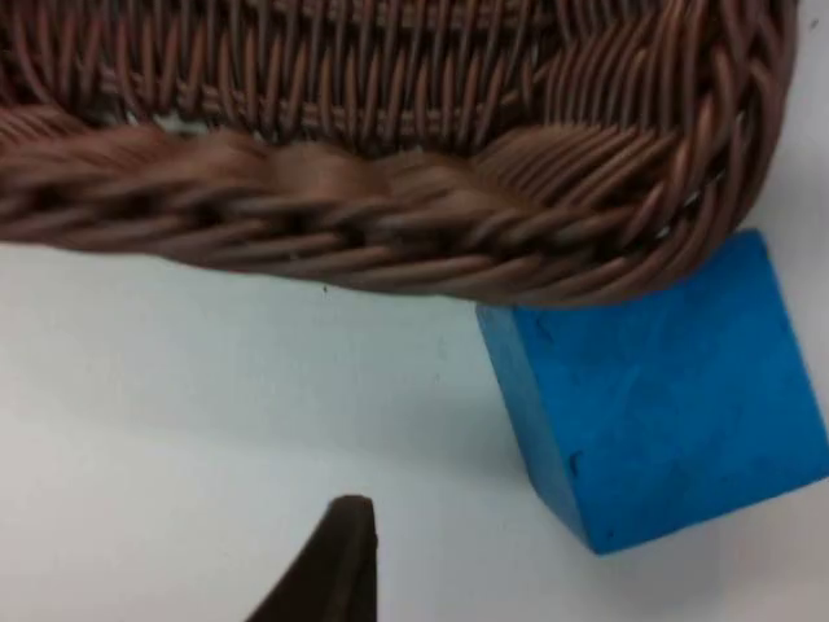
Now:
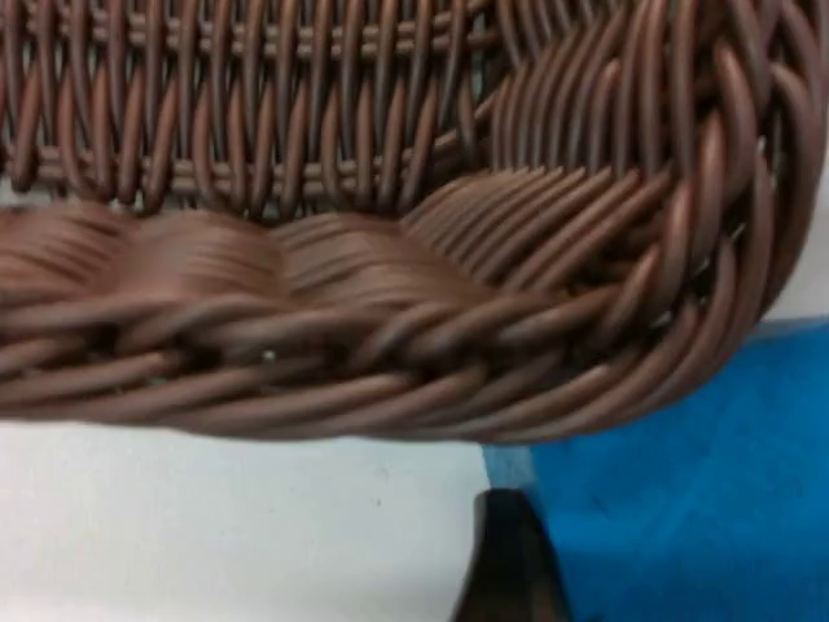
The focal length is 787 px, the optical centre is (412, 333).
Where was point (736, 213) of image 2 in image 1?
[719, 163]
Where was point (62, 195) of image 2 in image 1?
[216, 125]
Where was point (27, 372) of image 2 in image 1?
[244, 241]
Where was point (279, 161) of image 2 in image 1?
[381, 108]
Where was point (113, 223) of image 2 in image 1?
[261, 149]
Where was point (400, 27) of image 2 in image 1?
[480, 9]
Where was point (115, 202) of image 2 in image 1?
[258, 134]
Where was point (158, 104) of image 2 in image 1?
[293, 59]
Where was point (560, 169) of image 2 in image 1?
[598, 125]
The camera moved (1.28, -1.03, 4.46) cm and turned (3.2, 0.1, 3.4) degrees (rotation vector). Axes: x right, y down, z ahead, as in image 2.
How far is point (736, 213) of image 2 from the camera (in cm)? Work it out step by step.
Same point in image 1: (719, 163)
Lens distortion: small
With the camera's turn undone = (719, 163) rotated by (-3.2, -0.1, -3.4) degrees = (705, 191)
Shift in x = 705 - 736 = -31 px
Pixels from centre = 705 - 412 = 293 px
Depth = (focal length × move right - pixels from centre × move ahead) / shift = (787 × 1.28 - 293 × 4.46) / (-31) = (1007.36 - 1306.78) / (-31) = -299.42 / (-31) = 9.7 cm
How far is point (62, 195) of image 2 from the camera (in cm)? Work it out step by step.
Same point in image 1: (216, 125)
Lens distortion: small
With the camera's turn undone = (216, 125) rotated by (-3.2, -0.1, -3.4) degrees = (206, 183)
Shift in x = 206 - 62 = 144 px
Pixels from centre = 206 - 412 = -206 px
Depth = (focal length × move right - pixels from centre × move ahead) / shift = (787 × 1.28 - (-206) × 4.46) / 144 = (1007.36 - (-918.76)) / 144 = 1926.12 / 144 = 13.4 cm
